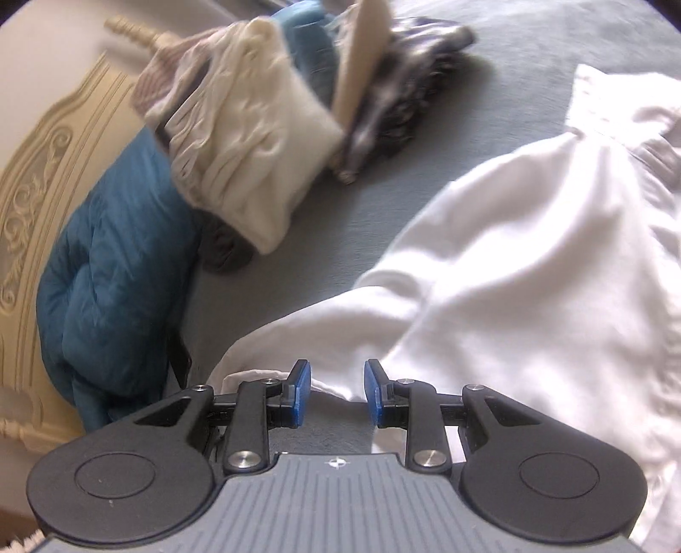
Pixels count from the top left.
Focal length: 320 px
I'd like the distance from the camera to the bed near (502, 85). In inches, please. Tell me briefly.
The z-distance from the camera to the bed near (502, 85) is 9.2 inches.
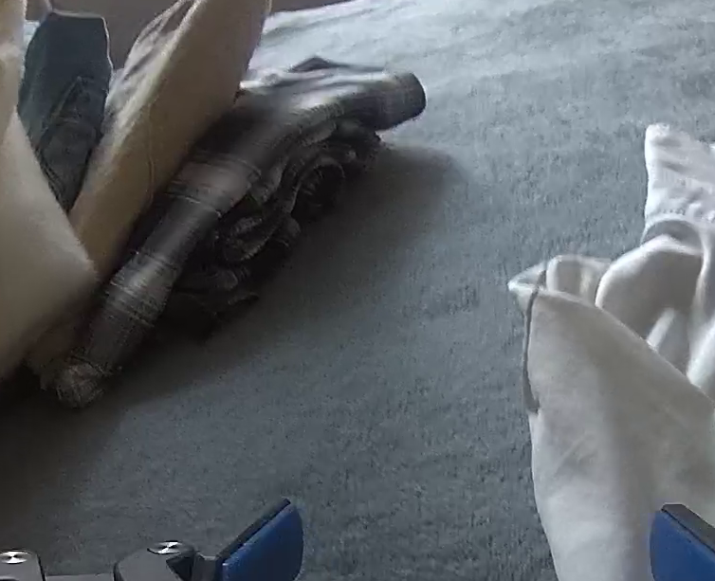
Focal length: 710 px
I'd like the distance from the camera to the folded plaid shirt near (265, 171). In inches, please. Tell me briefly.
The z-distance from the camera to the folded plaid shirt near (265, 171) is 12.9 inches.
